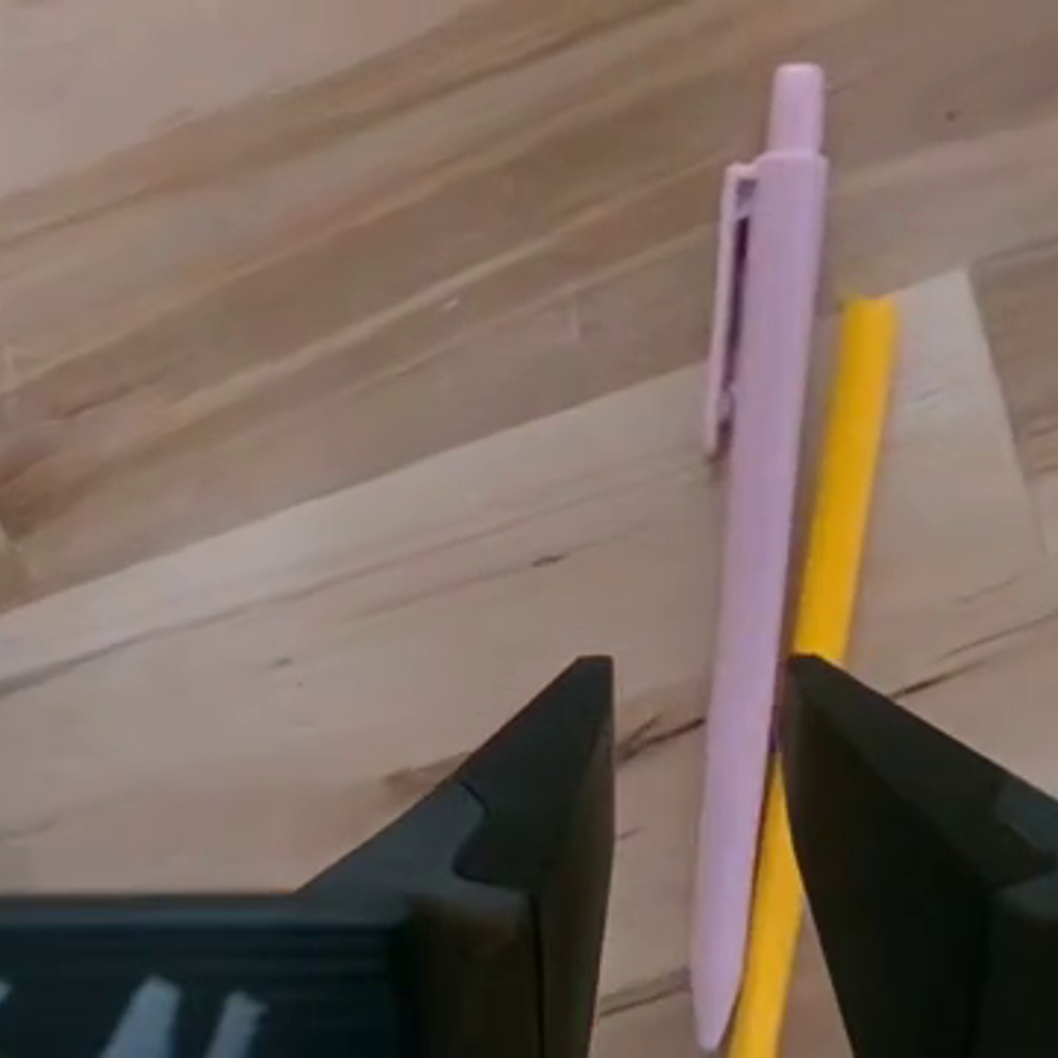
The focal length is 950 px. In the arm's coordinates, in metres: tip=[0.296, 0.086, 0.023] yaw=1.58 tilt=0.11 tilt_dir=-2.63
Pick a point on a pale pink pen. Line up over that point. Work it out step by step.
Pale pink pen: at (756, 501)
Going straight down, the gripper lands at: (699, 599)
Gap right in the picture ~ 0.008 m
Gap up in the picture ~ 0.015 m
Picture right, in the arm's axes = (cos(yaw), sin(yaw)) = (cos(1.58), sin(1.58)) = (-0.009, 1.000)
Picture up, in the arm's axes = (-sin(yaw), cos(yaw)) = (-1.000, -0.009)
Move = gap right * picture right + gap up * picture up = 0.008 * (-0.009, 1.000) + 0.015 * (-1.000, -0.009) = (-0.015, 0.008) m
Goal = tip + move = (0.296, 0.086) + (-0.015, 0.008) = (0.281, 0.094) m
Distance to move = sqrt((-0.015)**2 + 0.008**2) = 0.017 m
Lined up to begin with (within 0.02 m)? 0.017 < 0.02, so yes
